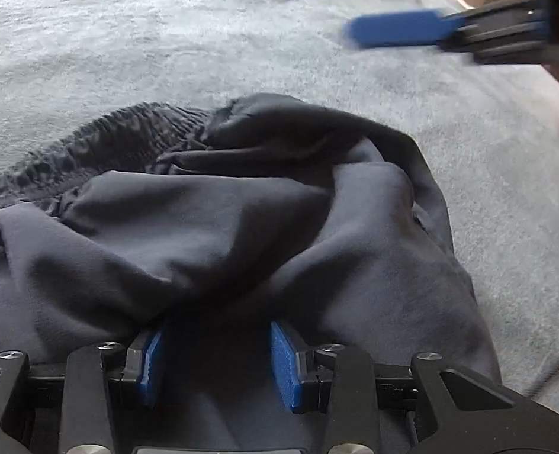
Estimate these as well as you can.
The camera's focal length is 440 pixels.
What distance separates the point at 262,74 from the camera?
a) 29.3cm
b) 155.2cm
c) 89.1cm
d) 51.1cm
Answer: a
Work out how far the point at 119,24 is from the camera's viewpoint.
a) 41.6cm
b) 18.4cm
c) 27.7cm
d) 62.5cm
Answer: c
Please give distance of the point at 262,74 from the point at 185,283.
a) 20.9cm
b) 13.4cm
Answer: a
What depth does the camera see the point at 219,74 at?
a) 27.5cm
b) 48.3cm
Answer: a
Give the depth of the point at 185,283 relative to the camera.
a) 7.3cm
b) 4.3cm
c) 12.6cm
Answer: c
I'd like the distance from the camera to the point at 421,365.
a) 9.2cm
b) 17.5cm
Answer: a
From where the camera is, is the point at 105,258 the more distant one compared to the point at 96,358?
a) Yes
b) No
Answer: a
